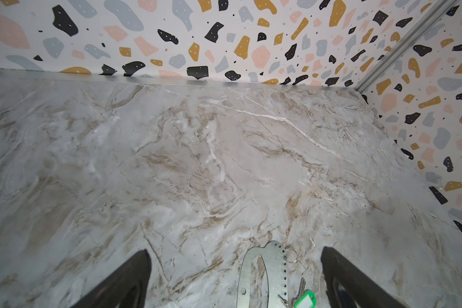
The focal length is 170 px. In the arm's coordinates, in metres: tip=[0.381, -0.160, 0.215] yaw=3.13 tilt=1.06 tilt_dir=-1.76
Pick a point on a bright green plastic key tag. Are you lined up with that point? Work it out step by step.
Bright green plastic key tag: at (309, 298)
Spot straight below the gripper: (197, 270)
Gap right in the picture ≈ 0.186 m
Gap up in the picture ≈ -0.038 m
Picture right, in the arm's axes = (cos(yaw), sin(yaw)) = (cos(3.13), sin(3.13)) = (-1.000, 0.012)
Picture up, in the arm's axes = (-sin(yaw), cos(yaw)) = (-0.012, -1.000)
Move = gap right × picture right + gap up × picture up = 0.186 × (-1.000, 0.012) + (-0.038) × (-0.012, -1.000) = (-0.186, 0.040) m
Target = tip + move = (0.381, -0.160) + (-0.186, 0.040) = (0.195, -0.120) m
Length of the move = √((-0.186)² + 0.040²) = 0.190 m
Lined up (within 0.02 m)? 0.190 ≥ 0.02, so no
